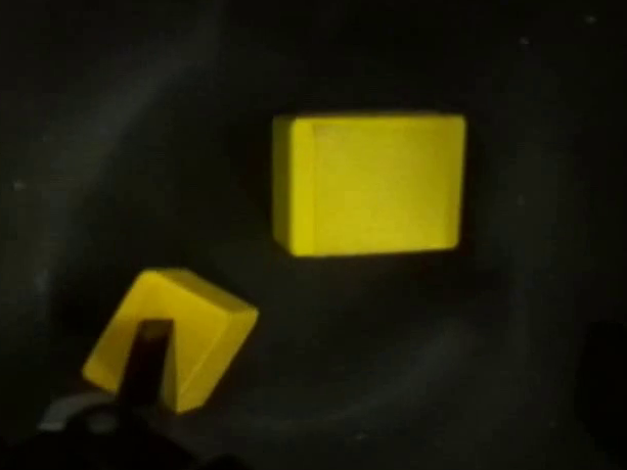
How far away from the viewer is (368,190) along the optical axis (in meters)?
0.153

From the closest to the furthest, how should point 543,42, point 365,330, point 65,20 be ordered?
point 65,20, point 543,42, point 365,330

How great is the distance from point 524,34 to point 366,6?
0.033 meters

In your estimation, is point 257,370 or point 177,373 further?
point 257,370

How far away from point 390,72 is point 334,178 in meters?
0.033

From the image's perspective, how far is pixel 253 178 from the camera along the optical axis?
0.169m

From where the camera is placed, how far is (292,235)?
15.2cm

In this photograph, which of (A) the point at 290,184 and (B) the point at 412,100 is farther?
(B) the point at 412,100

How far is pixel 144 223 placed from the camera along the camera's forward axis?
164 millimetres

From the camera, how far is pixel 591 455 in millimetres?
161

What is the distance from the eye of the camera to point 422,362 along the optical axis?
0.183 meters

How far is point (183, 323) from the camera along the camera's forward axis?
0.149m

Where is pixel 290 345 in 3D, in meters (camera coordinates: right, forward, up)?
(-0.006, 0.179, -0.027)

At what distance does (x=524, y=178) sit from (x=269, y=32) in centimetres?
6.6

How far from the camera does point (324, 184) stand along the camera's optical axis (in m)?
0.150

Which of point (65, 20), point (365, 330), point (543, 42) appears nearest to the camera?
point (65, 20)

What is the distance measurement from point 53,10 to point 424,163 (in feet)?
0.250

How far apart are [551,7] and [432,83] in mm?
28

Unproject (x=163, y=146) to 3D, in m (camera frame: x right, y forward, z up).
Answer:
(-0.033, 0.162, 0.019)

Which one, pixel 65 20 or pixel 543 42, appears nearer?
pixel 65 20

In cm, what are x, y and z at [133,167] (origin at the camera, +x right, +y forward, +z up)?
(-3.9, 16.1, 1.5)

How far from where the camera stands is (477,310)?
0.598 feet

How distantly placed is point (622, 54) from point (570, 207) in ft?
0.116
